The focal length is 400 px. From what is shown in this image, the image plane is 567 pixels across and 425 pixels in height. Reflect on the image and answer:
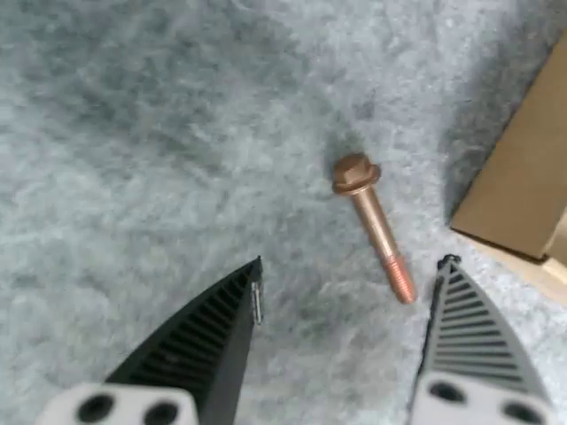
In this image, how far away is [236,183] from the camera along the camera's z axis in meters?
0.156

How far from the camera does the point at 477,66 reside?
173 millimetres

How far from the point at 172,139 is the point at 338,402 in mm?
140

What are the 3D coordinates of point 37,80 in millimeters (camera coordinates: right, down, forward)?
(-81, -43, 132)

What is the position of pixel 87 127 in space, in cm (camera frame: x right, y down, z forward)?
(-6.8, -2.9, 13.8)

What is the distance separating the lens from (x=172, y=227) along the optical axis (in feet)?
0.500

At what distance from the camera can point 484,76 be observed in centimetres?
17.5

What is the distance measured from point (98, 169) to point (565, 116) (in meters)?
0.177

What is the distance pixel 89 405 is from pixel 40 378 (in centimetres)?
10.1

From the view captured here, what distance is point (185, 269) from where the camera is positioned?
6.18 inches

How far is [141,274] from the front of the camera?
0.501 ft

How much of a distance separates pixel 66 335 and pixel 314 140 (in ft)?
0.395

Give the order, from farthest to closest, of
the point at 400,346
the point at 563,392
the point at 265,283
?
the point at 563,392 > the point at 400,346 > the point at 265,283

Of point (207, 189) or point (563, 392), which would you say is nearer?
point (207, 189)

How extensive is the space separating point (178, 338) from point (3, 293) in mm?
89

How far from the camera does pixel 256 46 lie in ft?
0.484

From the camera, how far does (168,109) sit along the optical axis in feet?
0.472

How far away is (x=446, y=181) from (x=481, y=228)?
0.027m

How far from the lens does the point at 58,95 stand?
0.440 feet

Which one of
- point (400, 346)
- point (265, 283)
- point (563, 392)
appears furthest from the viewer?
point (563, 392)

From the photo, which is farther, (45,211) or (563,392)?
(563,392)

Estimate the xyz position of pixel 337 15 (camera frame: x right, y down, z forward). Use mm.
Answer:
(21, -75, 153)

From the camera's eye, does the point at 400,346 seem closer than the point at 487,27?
No
